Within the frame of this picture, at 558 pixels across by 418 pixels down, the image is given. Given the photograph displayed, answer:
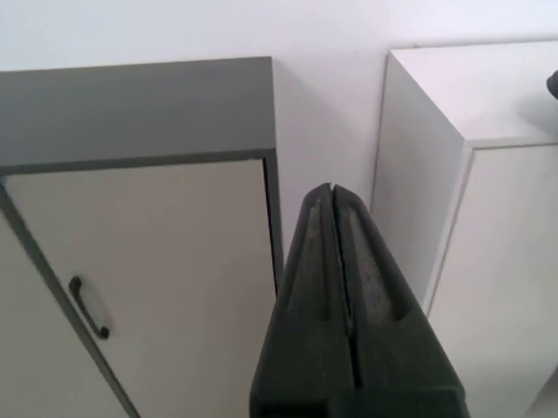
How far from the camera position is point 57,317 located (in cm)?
59.7

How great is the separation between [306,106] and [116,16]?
0.339 metres

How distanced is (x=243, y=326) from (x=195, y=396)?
0.233 metres

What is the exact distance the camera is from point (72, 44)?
668 millimetres

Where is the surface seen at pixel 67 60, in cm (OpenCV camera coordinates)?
(-34.8, -24.5, 68.4)

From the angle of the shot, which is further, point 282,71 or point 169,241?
point 282,71

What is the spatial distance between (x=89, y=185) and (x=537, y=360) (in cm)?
82.0

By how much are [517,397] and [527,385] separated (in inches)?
2.07

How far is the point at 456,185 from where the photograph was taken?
0.470 metres

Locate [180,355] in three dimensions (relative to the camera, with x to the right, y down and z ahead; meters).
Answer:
(-0.162, 0.245, 0.672)

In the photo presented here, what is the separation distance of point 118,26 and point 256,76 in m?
0.234

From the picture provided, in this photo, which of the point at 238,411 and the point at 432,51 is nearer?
the point at 432,51

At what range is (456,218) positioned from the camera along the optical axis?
501 millimetres

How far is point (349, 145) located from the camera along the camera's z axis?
798mm

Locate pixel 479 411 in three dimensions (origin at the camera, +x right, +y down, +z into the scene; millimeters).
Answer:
(441, 445, 849)

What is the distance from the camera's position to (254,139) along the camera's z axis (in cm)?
47.8

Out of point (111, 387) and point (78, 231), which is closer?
point (78, 231)

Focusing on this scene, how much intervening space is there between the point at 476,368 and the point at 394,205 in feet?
1.175

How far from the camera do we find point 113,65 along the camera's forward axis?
0.673 metres

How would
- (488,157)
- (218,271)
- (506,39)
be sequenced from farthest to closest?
(506,39) → (218,271) → (488,157)

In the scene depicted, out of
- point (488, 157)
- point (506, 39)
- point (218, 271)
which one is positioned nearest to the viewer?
point (488, 157)

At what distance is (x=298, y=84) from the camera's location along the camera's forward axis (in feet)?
2.354

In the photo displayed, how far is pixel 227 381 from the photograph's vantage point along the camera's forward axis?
72.8 centimetres
